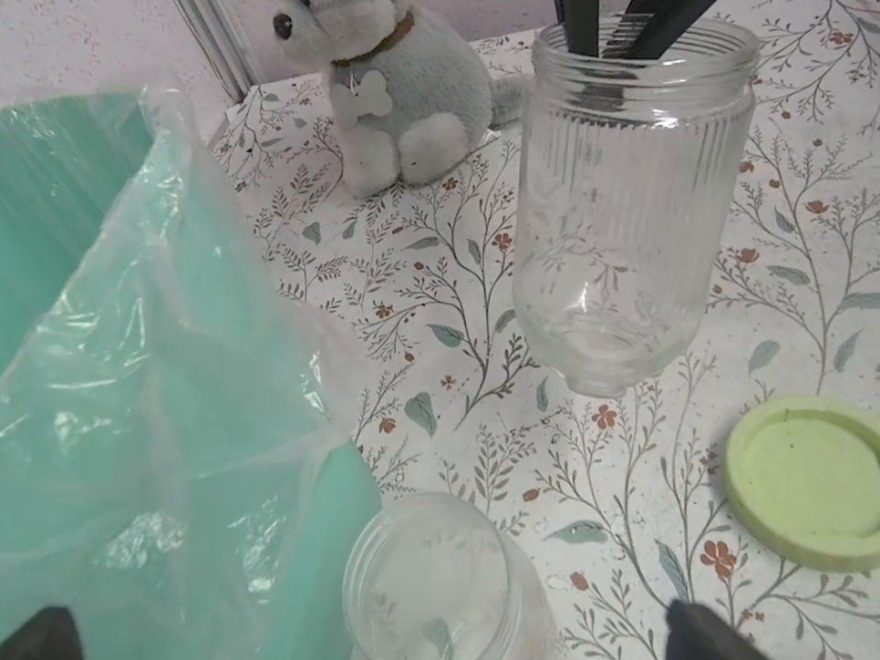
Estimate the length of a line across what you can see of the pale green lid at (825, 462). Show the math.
Actual size ≈ 8.2 cm
Opposite edges: (825, 397), (825, 570)
Apparent size = 570 - 397 = 173 px
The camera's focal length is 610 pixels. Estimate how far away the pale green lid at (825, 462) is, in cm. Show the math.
Distance = focal length * actual size / apparent size = 610 * 8.2 / 173 = 28.9 cm
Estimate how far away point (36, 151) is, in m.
0.281
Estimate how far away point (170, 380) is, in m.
0.172
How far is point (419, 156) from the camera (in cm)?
54.0
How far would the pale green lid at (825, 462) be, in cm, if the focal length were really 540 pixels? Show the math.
Distance = focal length * actual size / apparent size = 540 * 8.2 / 173 = 25.6 cm
